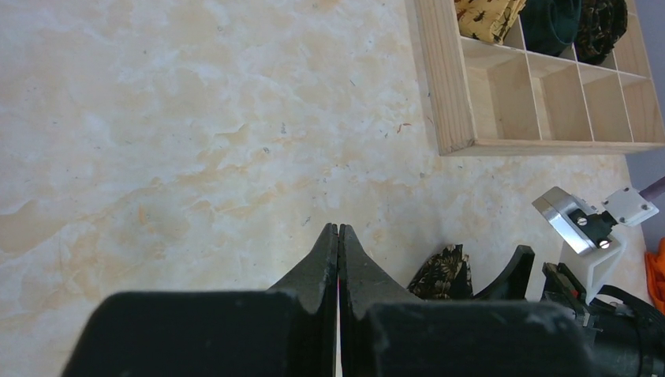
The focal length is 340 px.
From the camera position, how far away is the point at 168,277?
0.242 metres

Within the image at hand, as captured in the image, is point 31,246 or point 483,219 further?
point 483,219

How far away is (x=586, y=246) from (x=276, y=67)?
0.907ft

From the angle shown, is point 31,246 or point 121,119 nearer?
point 31,246

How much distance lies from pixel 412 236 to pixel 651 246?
0.498 m

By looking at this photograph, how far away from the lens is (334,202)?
309 millimetres

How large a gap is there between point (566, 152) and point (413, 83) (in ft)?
0.849

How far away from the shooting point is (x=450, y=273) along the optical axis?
1.095ft

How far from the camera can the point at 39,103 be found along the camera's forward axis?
22.5cm

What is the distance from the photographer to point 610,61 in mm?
494

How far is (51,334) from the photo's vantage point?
209 millimetres

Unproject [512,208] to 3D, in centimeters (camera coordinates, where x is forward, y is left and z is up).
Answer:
(41.4, -22.2, -2.4)

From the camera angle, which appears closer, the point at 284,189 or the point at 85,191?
the point at 85,191

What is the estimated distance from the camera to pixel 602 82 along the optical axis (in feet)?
1.645

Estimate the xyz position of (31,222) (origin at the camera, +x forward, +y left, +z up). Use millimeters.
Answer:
(213, 188, -21)

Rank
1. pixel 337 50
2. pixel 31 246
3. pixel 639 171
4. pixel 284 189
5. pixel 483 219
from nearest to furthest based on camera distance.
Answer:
1. pixel 31 246
2. pixel 284 189
3. pixel 337 50
4. pixel 483 219
5. pixel 639 171

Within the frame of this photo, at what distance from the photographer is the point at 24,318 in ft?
0.673

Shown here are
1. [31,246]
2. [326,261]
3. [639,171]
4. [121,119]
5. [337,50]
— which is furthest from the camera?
[639,171]

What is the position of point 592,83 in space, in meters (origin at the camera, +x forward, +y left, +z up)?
(0.512, -0.400, 0.161)

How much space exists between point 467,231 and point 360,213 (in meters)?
0.137

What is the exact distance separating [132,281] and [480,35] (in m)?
0.384

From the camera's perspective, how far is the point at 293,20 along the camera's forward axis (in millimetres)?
320

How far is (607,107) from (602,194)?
13.0cm
